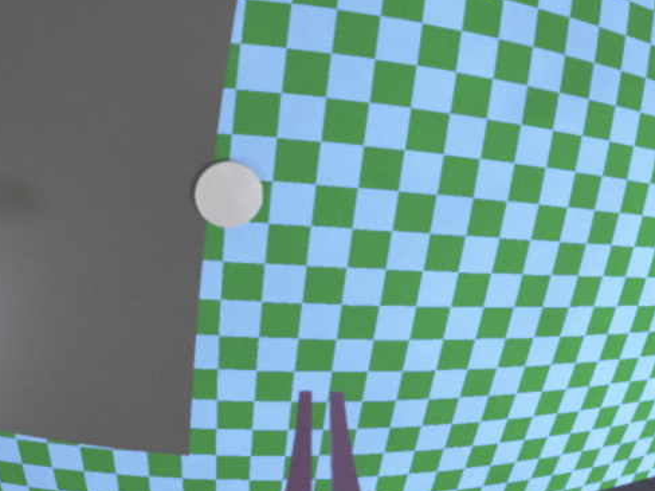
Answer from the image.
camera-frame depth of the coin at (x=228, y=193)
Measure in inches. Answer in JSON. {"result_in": 6.7}
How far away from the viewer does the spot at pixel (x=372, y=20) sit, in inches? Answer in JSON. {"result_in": 6.4}
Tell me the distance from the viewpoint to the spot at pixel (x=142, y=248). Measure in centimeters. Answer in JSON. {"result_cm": 17.4}
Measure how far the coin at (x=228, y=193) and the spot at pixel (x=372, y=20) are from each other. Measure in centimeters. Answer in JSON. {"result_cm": 7.3}
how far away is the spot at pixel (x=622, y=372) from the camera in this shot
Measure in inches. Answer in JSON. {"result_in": 9.3}
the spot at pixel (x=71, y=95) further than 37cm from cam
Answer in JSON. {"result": false}
